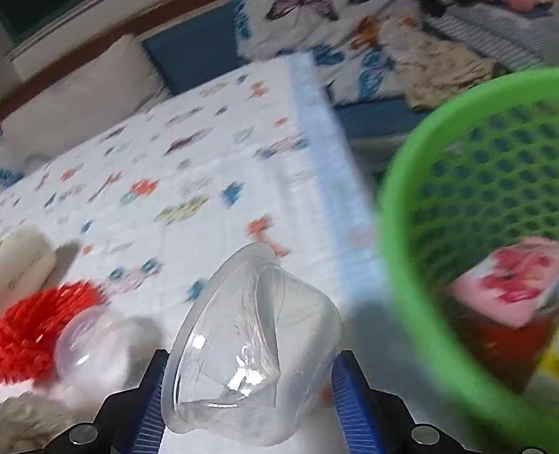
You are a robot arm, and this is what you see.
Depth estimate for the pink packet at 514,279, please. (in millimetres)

245

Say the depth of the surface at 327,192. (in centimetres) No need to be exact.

27

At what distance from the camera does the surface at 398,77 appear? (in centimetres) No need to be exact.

95

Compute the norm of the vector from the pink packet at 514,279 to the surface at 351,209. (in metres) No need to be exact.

0.13

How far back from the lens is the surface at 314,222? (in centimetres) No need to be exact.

25

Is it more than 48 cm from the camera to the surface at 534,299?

No.

